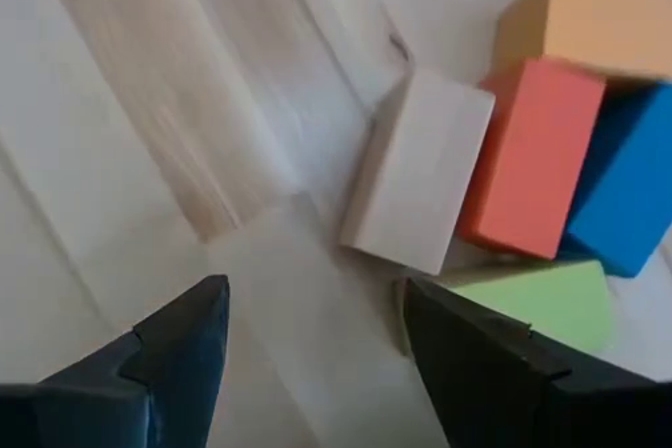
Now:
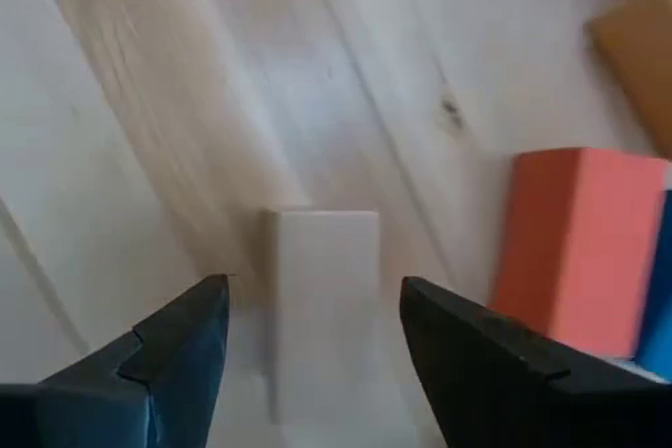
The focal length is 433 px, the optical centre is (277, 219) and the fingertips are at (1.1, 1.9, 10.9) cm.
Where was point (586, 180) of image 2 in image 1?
[525, 90]
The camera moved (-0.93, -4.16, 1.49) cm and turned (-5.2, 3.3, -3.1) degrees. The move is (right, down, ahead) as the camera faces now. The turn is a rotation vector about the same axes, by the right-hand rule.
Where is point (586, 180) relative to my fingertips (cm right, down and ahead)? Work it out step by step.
Match in image 1: (525, 90)
Lens distortion: small
With the camera's turn undone = (525, 90) rotated by (5.2, -3.3, 3.1) degrees = (507, 64)
Shift in y = 64 - 180 = -116 px
Pixels from centre = 64 - 219 = -155 px
Depth = (focal length * move down - pixels from centre * move ahead) / shift = (433 * (-4.16) - (-155) * 1.49) / (-116) = (-1801.28 - (-230.95)) / (-116) = -1570.33 / (-116) = 13.5 cm
Right of the camera ≈ 9.8 cm
Down from the camera ≈ -1.2 cm
Offset = (right, down, depth) - fingertips = (9.8, -1.2, 13.5) - (1.1, 1.9, 10.9) = (8.7, -3.1, 2.6) cm
If I closed now, would that point be between the fingertips? no
